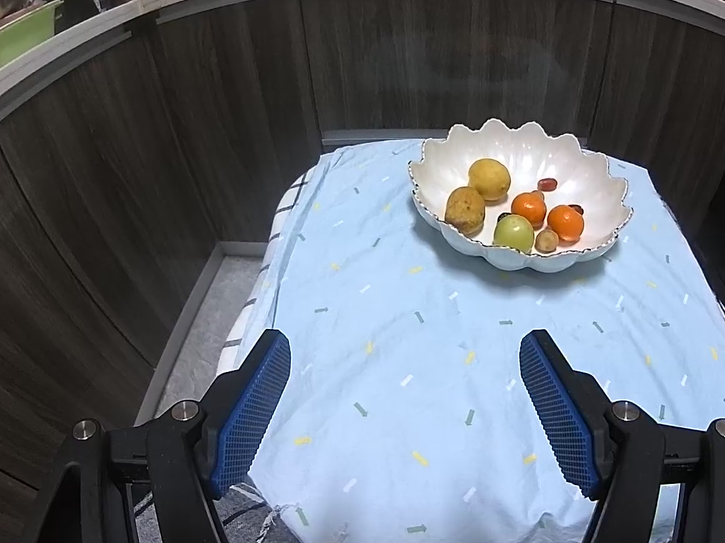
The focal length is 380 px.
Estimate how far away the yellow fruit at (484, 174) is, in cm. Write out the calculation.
Real size ≈ 5.9 cm
Opposite edges: (473, 163), (506, 194)
Apparent size = √((506 - 473)² + (194 - 163)²) = 45 px
Depth = focal length · real size / apparent size = 380 · 5.9 / 45 = 49.8 cm
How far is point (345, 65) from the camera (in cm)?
68.1
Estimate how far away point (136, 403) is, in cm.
63.1
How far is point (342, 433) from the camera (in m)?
0.288
